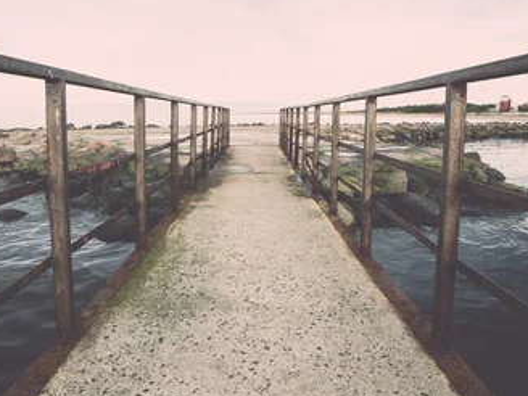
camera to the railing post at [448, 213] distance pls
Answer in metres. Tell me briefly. Around 1.79 m.
